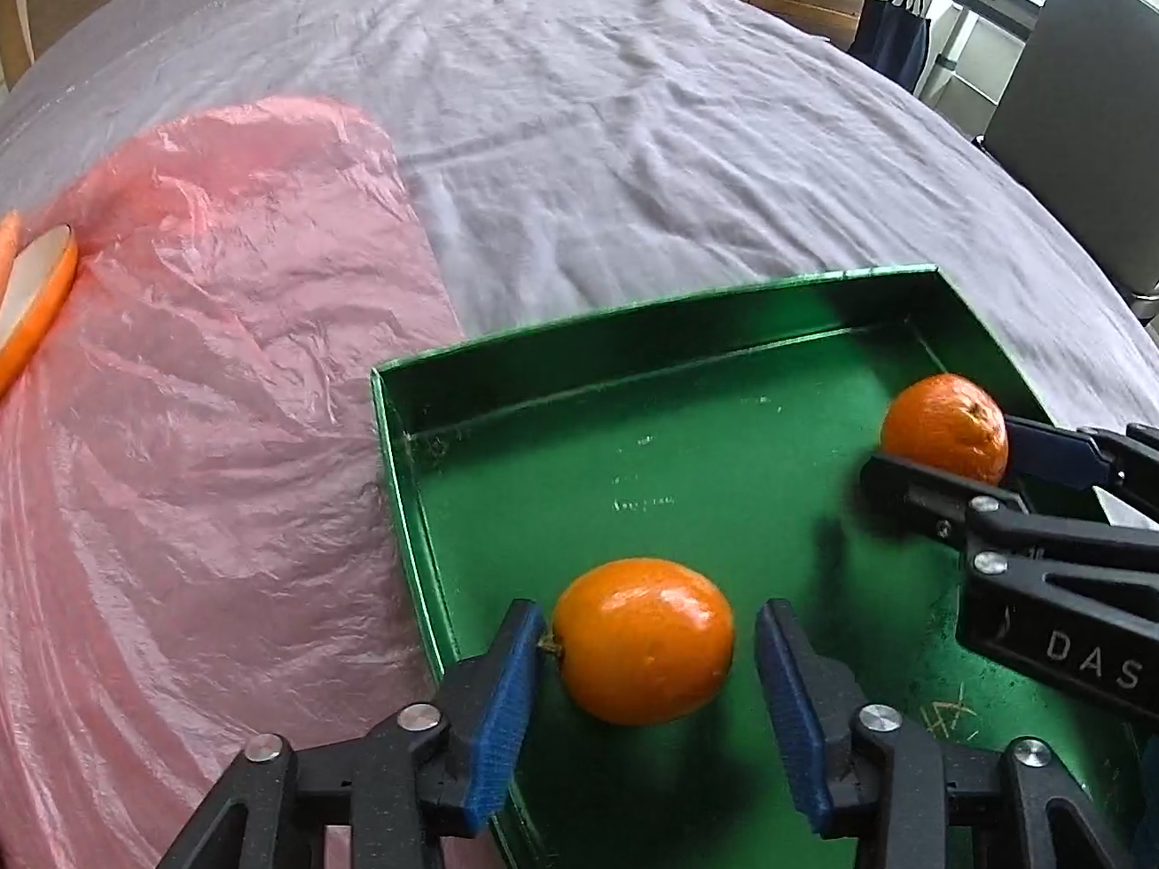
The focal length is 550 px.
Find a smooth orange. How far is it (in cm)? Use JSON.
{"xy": [644, 632], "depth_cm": 10.4}
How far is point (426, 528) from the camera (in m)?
0.147
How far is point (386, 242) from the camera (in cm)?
19.1
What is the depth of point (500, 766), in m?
0.078
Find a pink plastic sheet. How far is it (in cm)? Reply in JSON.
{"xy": [215, 616], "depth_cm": 11.4}
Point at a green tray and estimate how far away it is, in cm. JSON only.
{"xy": [703, 432], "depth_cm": 17.6}
